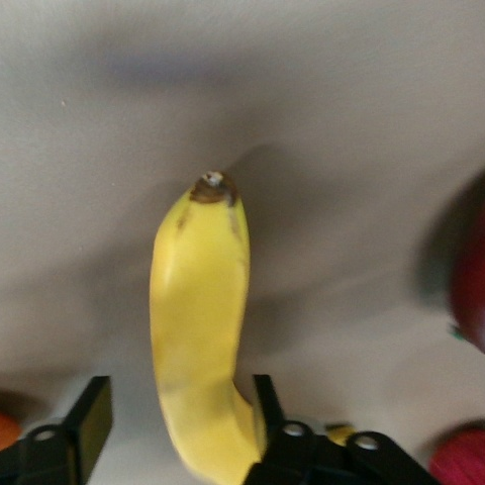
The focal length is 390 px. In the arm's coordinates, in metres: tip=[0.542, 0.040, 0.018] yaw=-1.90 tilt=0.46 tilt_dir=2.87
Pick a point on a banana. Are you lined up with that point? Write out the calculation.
Banana: pixel (199, 334)
Spot straight below the gripper: (182, 394)
Gap right in the picture ≈ 0.009 m
Gap up in the picture ≈ 0.039 m
Picture right, in the arm's axes = (cos(yaw), sin(yaw)) = (cos(-1.90), sin(-1.90)) = (-0.323, -0.946)
Picture up, in the arm's axes = (-sin(yaw), cos(yaw)) = (0.946, -0.323)
Move = gap right × picture right + gap up × picture up = 0.009 × (-0.323, -0.946) + 0.039 × (0.946, -0.323) = (0.034, -0.021) m
Target = tip + move = (0.542, 0.040) + (0.034, -0.021) = (0.576, 0.019) m
Distance to move = √(0.034² + (-0.021)²) = 0.040 m
Lined up (within 0.02 m)? 0.040 ≥ 0.02, so no
